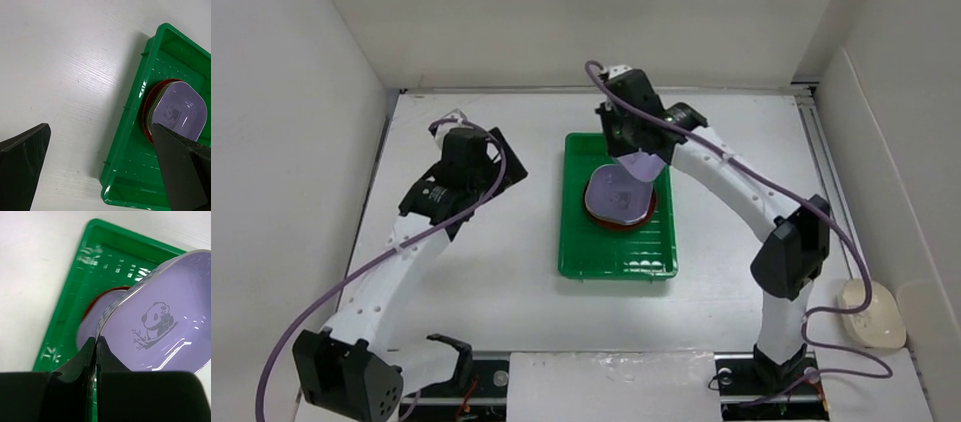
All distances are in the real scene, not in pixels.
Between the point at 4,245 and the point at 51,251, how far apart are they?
104mm

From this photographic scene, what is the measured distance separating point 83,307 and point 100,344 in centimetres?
23.3

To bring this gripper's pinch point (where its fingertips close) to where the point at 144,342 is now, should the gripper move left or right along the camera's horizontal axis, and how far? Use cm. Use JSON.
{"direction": "right", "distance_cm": 4.8}

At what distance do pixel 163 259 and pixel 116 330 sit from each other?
19.6 cm

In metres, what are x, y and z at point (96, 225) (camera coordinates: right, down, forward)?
(-0.015, -0.146, 0.279)

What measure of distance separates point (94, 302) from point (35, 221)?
209 mm

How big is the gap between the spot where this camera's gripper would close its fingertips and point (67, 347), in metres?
0.222

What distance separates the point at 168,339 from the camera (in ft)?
0.631

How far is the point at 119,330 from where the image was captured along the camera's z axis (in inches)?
6.78

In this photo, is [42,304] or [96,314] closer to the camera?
[96,314]

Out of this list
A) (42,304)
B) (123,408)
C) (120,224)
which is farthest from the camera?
(42,304)

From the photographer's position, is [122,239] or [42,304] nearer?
[122,239]

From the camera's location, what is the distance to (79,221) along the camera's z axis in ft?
1.120

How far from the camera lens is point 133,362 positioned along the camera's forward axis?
18.9 centimetres

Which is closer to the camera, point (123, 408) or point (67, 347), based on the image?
point (123, 408)

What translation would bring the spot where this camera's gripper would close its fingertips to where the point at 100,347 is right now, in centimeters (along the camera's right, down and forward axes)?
(0.3, 0.0, -3.6)

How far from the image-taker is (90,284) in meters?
0.343

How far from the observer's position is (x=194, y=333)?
198mm

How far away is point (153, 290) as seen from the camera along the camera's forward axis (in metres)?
0.169

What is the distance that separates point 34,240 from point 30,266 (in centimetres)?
5.2

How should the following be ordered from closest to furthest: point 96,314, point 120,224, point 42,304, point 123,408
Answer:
1. point 123,408
2. point 96,314
3. point 120,224
4. point 42,304

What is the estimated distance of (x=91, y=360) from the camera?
97mm

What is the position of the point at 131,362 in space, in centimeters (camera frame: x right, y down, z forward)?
(2.8, 5.0, 18.8)

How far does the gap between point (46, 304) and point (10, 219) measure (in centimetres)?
18.9

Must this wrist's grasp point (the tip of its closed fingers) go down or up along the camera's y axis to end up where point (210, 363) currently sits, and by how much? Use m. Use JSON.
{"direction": "down", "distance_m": 0.071}

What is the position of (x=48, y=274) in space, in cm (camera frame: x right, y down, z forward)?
(-11.7, -8.6, 35.3)

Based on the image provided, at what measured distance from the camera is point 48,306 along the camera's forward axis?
357 millimetres
